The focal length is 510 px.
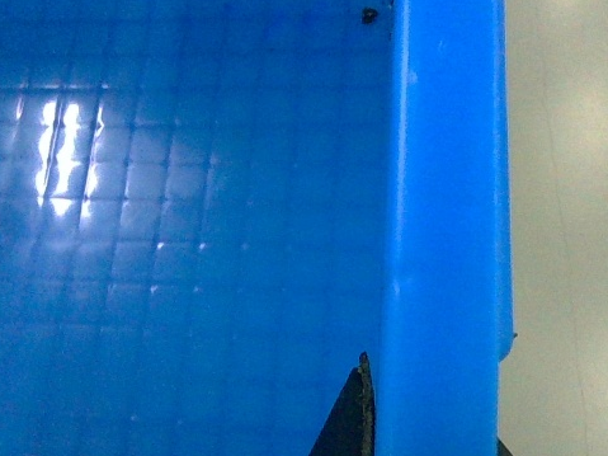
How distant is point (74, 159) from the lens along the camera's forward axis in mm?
265

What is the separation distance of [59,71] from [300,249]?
0.549ft

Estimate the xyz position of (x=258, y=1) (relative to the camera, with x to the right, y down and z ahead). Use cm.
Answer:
(-2.4, -12.3, 28.8)

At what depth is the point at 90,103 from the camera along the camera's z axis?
0.278m

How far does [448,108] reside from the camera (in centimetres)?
7.2

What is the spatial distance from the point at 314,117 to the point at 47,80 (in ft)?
0.482

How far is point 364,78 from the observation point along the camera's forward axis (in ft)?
0.889

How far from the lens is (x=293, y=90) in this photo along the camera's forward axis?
26.6 centimetres

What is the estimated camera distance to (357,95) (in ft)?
0.863

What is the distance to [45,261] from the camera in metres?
0.257

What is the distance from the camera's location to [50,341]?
0.833 ft

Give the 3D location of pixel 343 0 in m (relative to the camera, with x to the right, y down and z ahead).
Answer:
(0.022, -0.123, 0.282)

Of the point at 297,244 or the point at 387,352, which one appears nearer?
the point at 387,352

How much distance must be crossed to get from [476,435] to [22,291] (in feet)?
0.842

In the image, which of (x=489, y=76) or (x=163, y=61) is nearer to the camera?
(x=489, y=76)

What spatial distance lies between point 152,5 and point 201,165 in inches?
4.21

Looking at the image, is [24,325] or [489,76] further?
[24,325]

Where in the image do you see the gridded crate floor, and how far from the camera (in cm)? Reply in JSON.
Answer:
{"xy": [158, 264], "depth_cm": 25.1}
